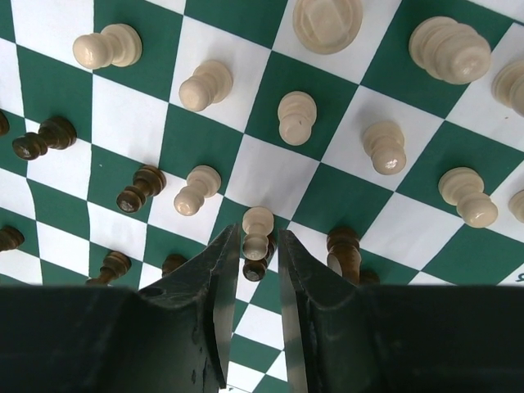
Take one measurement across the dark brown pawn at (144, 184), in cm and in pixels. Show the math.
Physical size ≈ 2.8 cm
Edge pixels: (120, 209), (159, 170)
Size in the image = √((159 - 120)² + (209 - 170)²) = 55 px
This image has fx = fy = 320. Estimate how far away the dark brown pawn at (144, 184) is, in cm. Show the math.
Depth = focal length · physical size / size in the image = 320 · 2.8 / 55 = 16.3 cm
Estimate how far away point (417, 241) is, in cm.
15.9
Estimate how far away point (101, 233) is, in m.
0.199
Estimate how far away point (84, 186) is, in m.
0.180
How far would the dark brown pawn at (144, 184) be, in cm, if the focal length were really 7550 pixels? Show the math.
Depth = focal length · physical size / size in the image = 7550 · 2.8 / 55 = 384.4 cm
